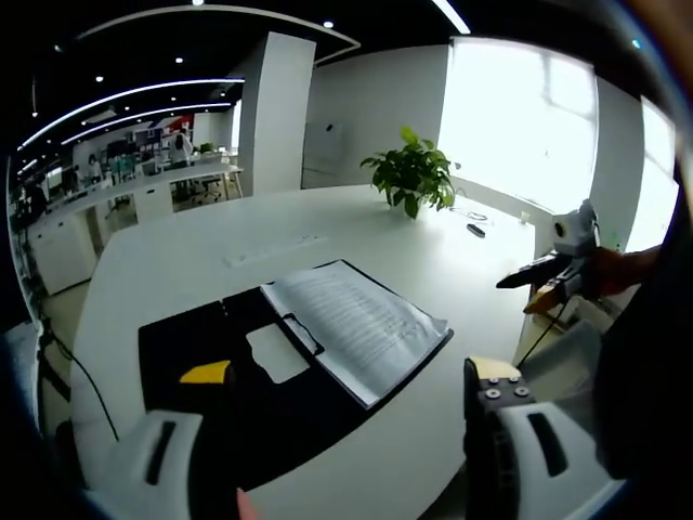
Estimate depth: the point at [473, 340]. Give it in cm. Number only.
35.5
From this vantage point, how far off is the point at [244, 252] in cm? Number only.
55.0
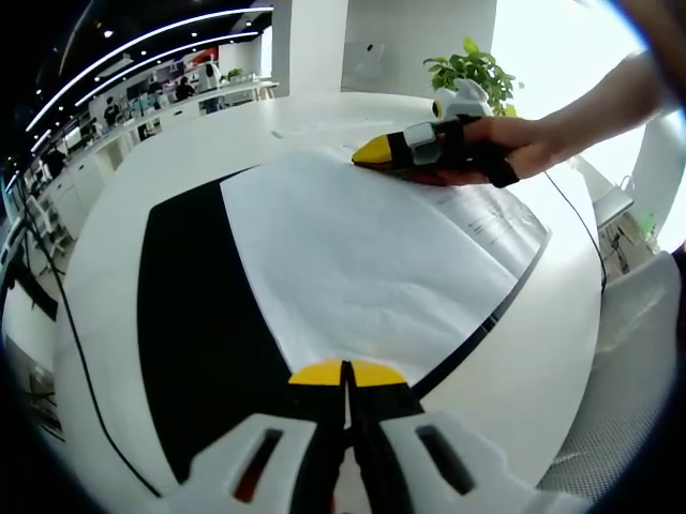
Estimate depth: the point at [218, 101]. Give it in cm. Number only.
279.8
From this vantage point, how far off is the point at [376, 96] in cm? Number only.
86.1
